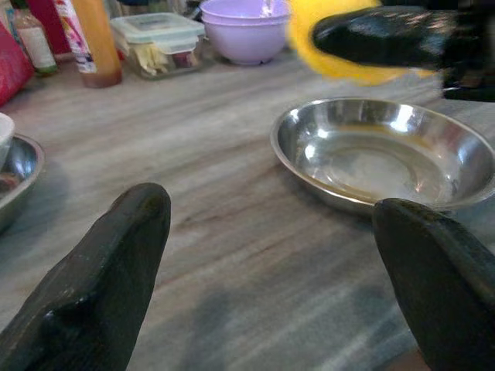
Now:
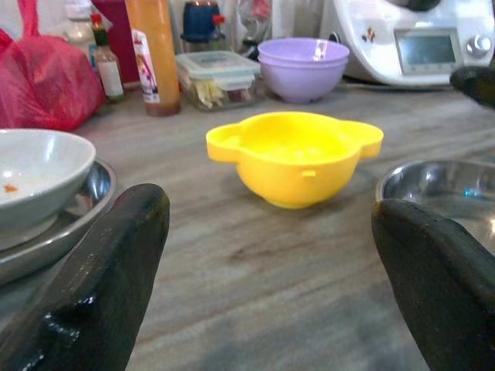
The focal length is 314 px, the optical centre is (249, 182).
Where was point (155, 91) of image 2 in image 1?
[89, 59]
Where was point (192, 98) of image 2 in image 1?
[134, 65]
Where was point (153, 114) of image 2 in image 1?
[91, 85]
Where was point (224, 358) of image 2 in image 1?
[171, 328]
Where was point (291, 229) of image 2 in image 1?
[240, 192]
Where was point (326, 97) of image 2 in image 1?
[277, 57]
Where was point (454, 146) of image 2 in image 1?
[401, 99]
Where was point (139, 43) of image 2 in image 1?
[62, 3]
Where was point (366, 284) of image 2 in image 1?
[315, 239]
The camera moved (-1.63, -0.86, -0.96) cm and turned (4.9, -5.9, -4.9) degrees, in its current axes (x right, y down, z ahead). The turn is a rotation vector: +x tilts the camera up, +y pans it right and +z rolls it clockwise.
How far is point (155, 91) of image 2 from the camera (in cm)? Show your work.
In image 1: (89, 59)
Lens distortion: small
Without the rotation = (89, 59) rotated by (-4.9, 5.9, 4.9) degrees = (141, 83)
Shift in x = 141 - 155 = -14 px
Pixels from centre = 141 - 249 = -108 px
Depth = (focal length * move right - pixels from centre * move ahead) / shift = (314 * (-1.63) - (-108) * (-0.96)) / (-14) = (-511.82 - 103.68) / (-14) = -615.5 / (-14) = 44.0 cm
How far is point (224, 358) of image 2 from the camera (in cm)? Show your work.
In image 1: (171, 328)
Lens distortion: small
Without the rotation = (171, 328) rotated by (-4.9, 5.9, 4.9) degrees = (188, 352)
Shift in x = 188 - 224 = -36 px
Pixels from centre = 188 - 249 = -61 px
Depth = (focal length * move right - pixels from centre * move ahead) / shift = (314 * (-1.63) - (-61) * (-0.96)) / (-36) = (-511.82 - 58.56) / (-36) = -570.38 / (-36) = 15.8 cm
